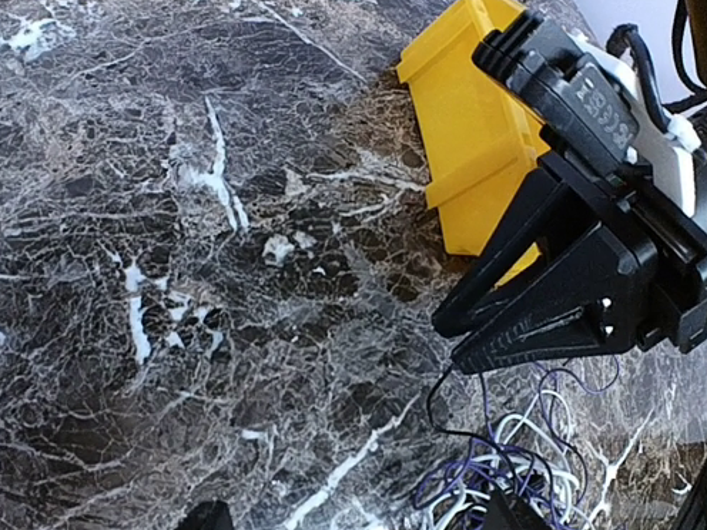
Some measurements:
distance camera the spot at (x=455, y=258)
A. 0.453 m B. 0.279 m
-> B
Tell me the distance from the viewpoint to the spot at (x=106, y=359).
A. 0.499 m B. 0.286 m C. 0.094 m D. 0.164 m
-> D
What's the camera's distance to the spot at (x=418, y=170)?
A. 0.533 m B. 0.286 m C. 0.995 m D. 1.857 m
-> B
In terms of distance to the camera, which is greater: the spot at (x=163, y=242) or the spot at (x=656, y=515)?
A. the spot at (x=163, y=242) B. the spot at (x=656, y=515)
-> B
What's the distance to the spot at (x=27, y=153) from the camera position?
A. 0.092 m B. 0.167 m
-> B
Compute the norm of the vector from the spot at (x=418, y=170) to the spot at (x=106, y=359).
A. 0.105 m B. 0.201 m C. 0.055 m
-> B
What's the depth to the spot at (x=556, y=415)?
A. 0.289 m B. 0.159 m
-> A
